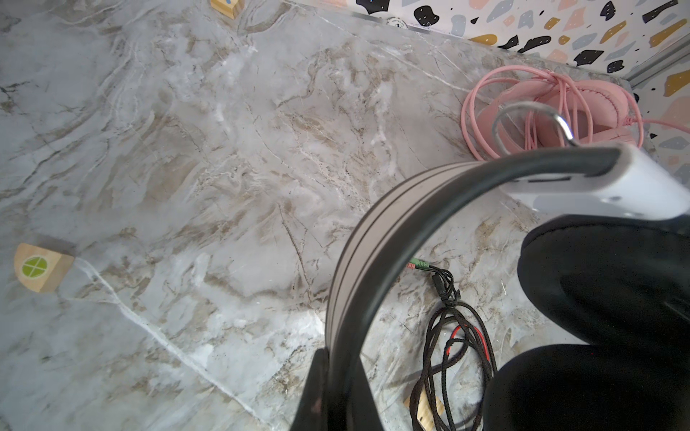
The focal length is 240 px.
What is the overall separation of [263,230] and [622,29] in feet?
2.485

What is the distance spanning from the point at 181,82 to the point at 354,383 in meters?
0.340

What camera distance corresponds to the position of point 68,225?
8.55 inches

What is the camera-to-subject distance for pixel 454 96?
0.389 meters

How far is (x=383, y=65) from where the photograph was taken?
0.363m

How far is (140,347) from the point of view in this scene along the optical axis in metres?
0.210

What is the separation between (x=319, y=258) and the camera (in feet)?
0.882

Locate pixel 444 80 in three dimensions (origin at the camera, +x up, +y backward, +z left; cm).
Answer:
(22.1, -39.1, -16.9)

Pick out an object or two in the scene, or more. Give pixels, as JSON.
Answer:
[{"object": "headband", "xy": [359, 260]}]

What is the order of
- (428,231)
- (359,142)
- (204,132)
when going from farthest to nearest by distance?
(359,142)
(204,132)
(428,231)

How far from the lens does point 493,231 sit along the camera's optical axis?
343mm

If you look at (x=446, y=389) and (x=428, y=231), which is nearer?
(x=428, y=231)

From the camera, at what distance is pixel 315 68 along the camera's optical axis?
32.9 cm

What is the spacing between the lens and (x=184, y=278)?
0.756ft

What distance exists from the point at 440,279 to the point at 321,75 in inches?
11.57

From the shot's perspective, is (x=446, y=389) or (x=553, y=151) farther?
(x=446, y=389)

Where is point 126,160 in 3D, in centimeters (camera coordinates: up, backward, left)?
(6.2, -24.2, 21.3)

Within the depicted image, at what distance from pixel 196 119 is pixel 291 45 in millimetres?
162
